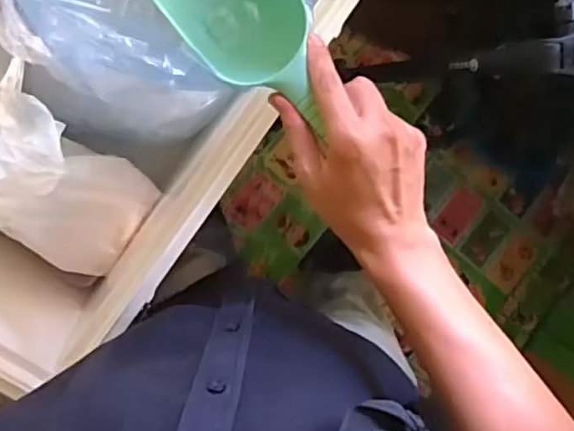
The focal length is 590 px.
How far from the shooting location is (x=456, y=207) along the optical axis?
55.80 inches

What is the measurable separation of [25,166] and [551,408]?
1.342 feet

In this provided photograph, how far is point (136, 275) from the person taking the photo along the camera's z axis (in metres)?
0.547

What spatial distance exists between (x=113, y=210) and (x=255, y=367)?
294mm

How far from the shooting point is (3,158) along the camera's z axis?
17.62 inches

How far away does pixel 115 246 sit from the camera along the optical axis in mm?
649

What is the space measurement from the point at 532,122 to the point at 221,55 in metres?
1.006

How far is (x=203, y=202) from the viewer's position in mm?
535

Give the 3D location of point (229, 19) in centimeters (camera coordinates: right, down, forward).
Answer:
(-4.8, -16.4, 47.8)

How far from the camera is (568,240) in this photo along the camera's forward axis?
1.403 metres

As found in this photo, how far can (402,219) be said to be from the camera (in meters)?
0.415

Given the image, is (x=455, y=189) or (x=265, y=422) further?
(x=455, y=189)

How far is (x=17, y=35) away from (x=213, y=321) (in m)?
0.292

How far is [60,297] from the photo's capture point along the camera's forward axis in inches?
26.59

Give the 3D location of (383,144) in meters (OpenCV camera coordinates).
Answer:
(0.065, -0.050, 0.398)

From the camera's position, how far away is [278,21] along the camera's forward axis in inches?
18.67

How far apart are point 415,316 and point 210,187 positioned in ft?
0.729

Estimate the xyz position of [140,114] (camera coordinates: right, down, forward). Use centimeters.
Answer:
(-15.1, -10.7, 60.4)

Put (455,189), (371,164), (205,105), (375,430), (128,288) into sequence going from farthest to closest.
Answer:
1. (455,189)
2. (205,105)
3. (128,288)
4. (371,164)
5. (375,430)

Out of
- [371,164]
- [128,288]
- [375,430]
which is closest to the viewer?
[375,430]

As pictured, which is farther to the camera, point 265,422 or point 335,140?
point 335,140

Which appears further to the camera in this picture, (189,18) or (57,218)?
(57,218)

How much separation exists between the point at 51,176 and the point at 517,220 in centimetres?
119.7
